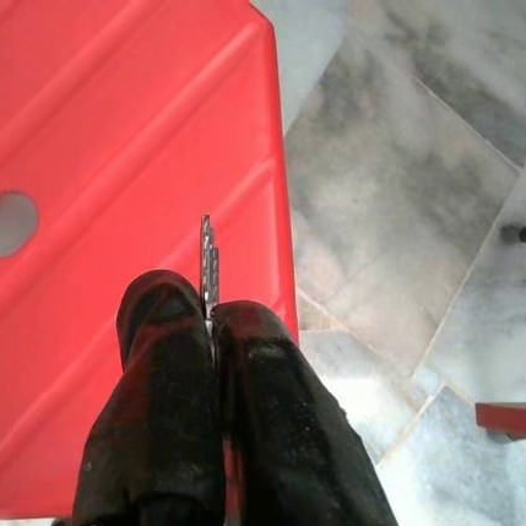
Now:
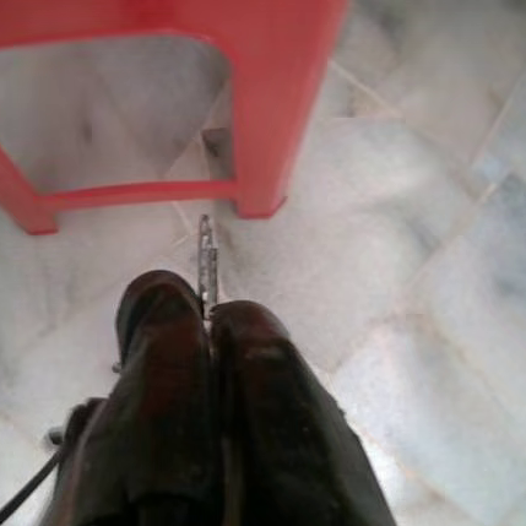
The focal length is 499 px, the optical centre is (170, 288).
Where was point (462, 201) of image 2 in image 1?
[404, 411]
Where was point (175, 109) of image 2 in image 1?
hidden
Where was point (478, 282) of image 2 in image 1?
[419, 488]
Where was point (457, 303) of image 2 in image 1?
[401, 508]
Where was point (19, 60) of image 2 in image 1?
out of view
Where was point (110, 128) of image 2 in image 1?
hidden
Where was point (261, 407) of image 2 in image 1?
on the gripper
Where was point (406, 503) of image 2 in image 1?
out of view
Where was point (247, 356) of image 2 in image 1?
on the gripper
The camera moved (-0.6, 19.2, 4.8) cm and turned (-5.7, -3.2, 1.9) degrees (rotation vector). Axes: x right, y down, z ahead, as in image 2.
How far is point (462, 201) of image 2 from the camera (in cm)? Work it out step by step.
Same point in image 1: (404, 411)
Lens distortion: small
Corrected for the turn = (404, 411) rotated by (5.7, 3.2, -1.9) degrees = (437, 354)
Shift in y = 354 - 201 = 153 px
Pixels from centre = 354 - 288 = 66 px
Depth = (focal length * move down - pixels from centre * move ahead) / shift = (499 * 19.2 - 66 * 4.8) / 153 = (9580.8 - 316.8) / 153 = 9264 / 153 = 60.5 cm
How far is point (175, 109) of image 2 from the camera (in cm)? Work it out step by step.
Same point in image 1: hidden, so can't triangulate
Depth ≈ 61.4 cm
